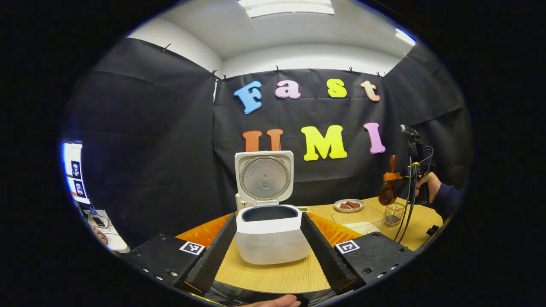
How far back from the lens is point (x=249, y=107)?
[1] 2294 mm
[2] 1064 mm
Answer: 2
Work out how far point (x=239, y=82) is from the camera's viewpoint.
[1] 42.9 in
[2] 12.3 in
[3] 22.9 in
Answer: 1
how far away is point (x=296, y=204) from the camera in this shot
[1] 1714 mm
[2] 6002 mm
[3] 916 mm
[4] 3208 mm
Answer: 3
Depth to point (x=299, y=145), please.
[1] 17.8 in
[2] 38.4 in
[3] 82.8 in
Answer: 2
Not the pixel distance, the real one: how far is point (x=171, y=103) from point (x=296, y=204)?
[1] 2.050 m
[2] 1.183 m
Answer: 2
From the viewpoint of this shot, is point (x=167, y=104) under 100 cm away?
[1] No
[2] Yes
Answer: 2
